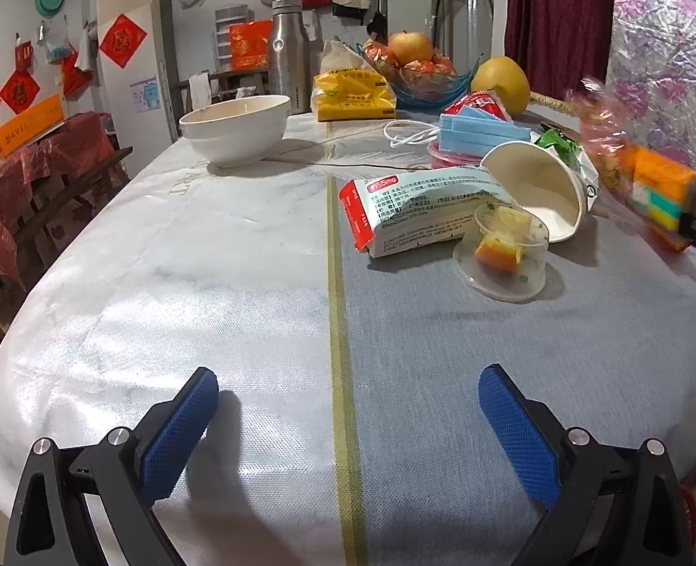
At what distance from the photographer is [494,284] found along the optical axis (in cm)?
15.4

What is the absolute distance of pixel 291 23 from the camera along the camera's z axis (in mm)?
382

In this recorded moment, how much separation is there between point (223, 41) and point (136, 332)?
239.7 cm

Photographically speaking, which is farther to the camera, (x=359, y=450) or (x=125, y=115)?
(x=125, y=115)

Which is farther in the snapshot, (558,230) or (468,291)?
(558,230)

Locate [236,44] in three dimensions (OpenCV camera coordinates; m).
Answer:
(-0.714, -1.511, 1.510)

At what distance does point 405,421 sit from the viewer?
0.106 m

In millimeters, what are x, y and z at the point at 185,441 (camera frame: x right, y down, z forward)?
(-49, 48, 78)

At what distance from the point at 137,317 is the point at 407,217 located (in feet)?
0.505

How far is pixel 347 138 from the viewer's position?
34.9 cm

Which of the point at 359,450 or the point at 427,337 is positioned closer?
the point at 359,450

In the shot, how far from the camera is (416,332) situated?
0.448 ft

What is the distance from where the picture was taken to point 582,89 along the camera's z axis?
1.820 ft

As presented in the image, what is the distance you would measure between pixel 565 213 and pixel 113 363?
285 mm

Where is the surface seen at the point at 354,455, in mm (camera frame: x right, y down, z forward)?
(2, 59, 97)

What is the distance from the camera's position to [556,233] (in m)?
0.179

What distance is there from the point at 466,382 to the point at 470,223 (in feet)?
0.335

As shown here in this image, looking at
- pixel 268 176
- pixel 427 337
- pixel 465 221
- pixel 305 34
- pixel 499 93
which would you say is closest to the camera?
pixel 427 337

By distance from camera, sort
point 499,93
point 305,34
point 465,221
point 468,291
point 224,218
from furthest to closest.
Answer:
point 499,93
point 305,34
point 224,218
point 465,221
point 468,291

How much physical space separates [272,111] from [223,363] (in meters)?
0.233

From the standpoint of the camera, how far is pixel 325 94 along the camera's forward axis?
1.322 feet

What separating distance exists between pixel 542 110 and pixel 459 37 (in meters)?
1.452

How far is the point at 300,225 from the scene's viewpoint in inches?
8.01
